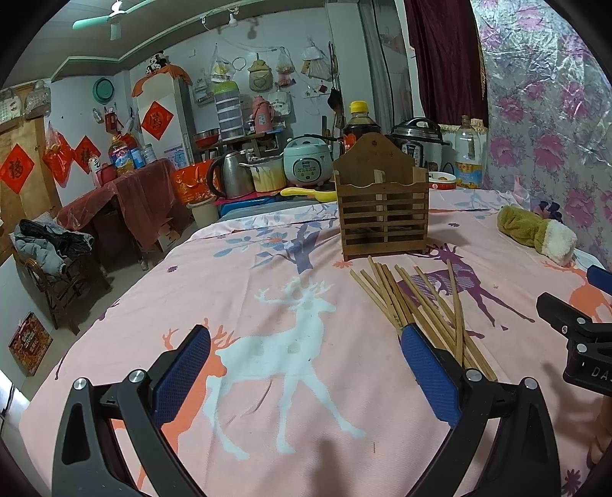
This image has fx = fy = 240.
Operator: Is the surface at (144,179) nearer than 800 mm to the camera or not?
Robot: No
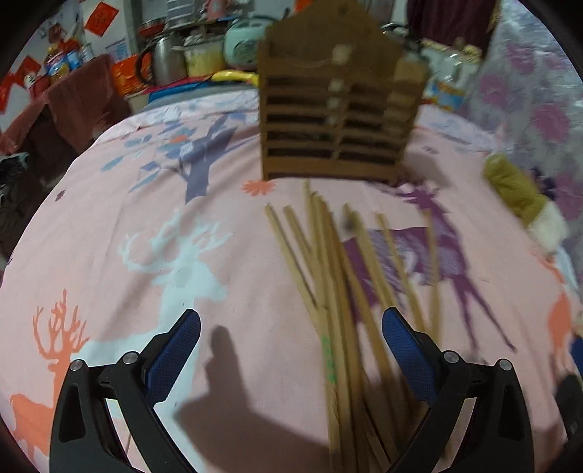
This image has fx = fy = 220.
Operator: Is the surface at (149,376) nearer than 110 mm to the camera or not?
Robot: Yes
